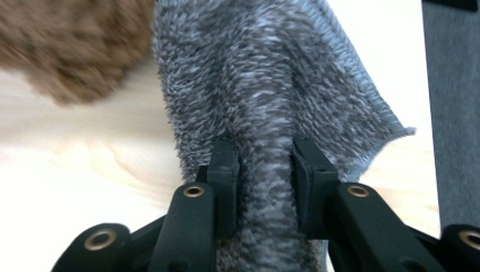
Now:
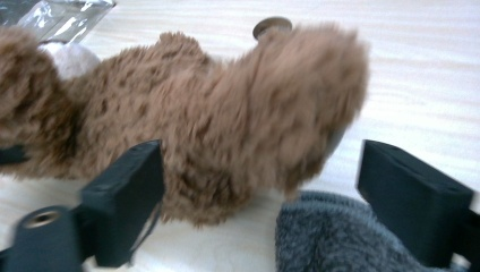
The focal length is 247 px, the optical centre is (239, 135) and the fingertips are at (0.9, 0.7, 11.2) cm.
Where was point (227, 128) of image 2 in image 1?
out of view
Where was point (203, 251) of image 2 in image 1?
[72, 140]
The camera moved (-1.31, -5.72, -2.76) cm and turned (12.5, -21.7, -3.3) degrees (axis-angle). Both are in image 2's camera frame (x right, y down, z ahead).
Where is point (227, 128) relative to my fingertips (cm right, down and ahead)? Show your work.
Match in image 1: out of view, so can't triangulate
Estimated depth ~ 12.5 cm
Right of the camera = (x - centre x) * depth / focal length = (227 - 239) * 12.5 / 247 = -0.6 cm
Down from the camera = (y - centre y) * depth / focal length = (128 - 135) * 12.5 / 247 = -0.4 cm
From the fingertips = (right, down, depth) - fingertips = (-0.6, -0.4, 12.5) - (0.9, 0.7, 11.2) = (-1.5, -1.1, 1.3) cm
If I closed now, would that point be between the fingertips? no
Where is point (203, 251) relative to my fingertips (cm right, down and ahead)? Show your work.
Match in image 1: (72, 140)
Lens distortion: small
Corrected for the turn = (72, 140) rotated by (-12.5, 21.7, 3.3) degrees = (181, 185)
Disparity in y = 185 - 251 = -66 px
Pixels from centre = 185 - 135 = 50 px
Depth = (focal length * move down - pixels from centre * move ahead) / disparity = (247 * (-5.72) - 50 * (-2.76)) / (-66) = (-1412.84 - (-138)) / (-66) = -1274.84 / (-66) = 19.3 cm
Right of the camera = (x - centre x) * depth / focal length = (203 - 239) * 19.3 / 247 = -2.8 cm
Down from the camera = (y - centre y) * depth / focal length = (251 - 135) * 19.3 / 247 = 9.1 cm
From the fingertips = (right, down, depth) - fingertips = (-2.8, 9.1, 19.3) - (0.9, 0.7, 11.2) = (-3.7, 8.4, 8.1) cm
If I closed now, would that point be between the fingertips? no
